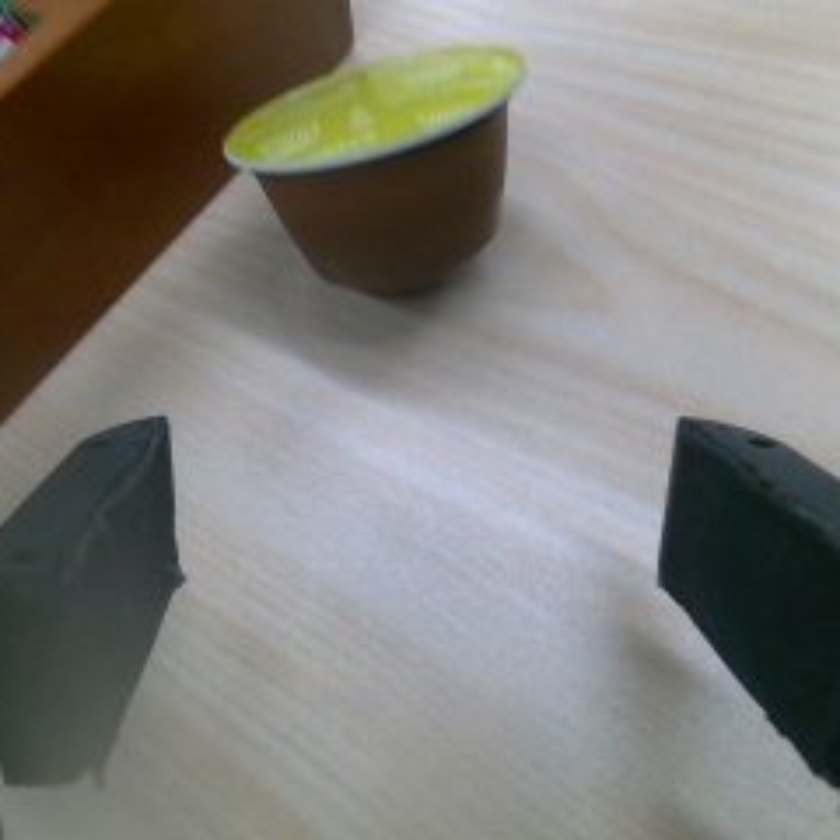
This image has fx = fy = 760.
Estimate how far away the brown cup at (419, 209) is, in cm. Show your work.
Actual size ≈ 3.8 cm
Edges: (294, 244), (503, 186)
Apparent size = √((503 - 294)² + (244 - 186)²) = 217 px
Distance from the camera = focal length · actual size / apparent size = 760 · 3.8 / 217 = 13.3 cm
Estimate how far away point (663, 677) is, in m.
0.115
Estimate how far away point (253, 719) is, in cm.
12.1
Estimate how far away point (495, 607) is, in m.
0.123
